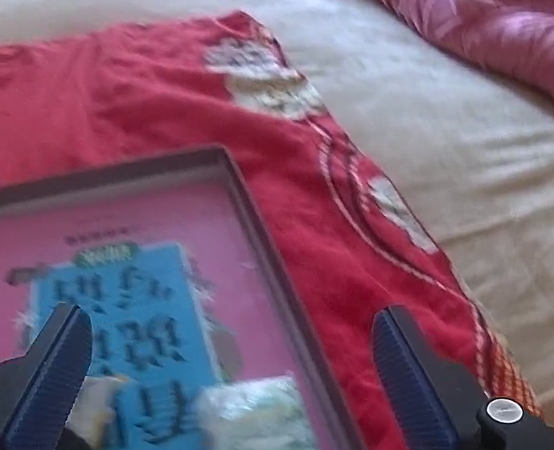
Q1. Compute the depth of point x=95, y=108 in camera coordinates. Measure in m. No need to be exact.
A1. 0.51 m

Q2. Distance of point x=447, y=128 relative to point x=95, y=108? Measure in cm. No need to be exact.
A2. 38 cm

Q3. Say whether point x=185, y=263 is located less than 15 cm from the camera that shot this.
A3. no

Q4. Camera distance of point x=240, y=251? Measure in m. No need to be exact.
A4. 0.36 m

